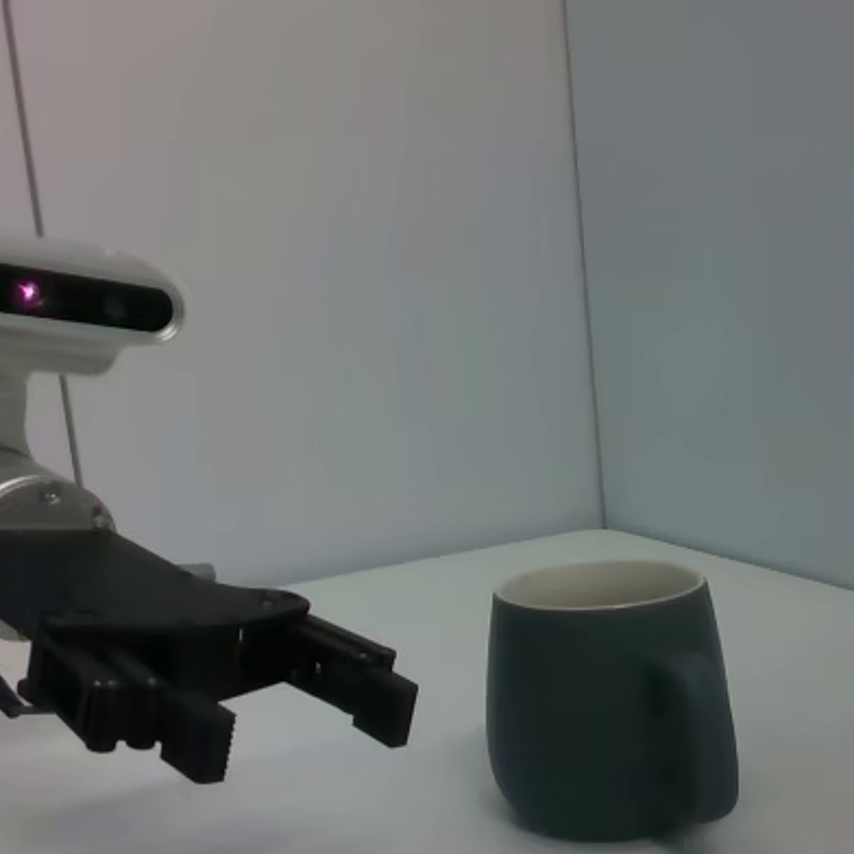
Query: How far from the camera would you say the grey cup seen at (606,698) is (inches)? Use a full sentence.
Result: From the viewpoint of this photo, the grey cup seen at (606,698) is 18.4 in away.
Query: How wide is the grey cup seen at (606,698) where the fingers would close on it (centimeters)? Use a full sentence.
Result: In reality, the grey cup seen at (606,698) is 9.1 cm wide.
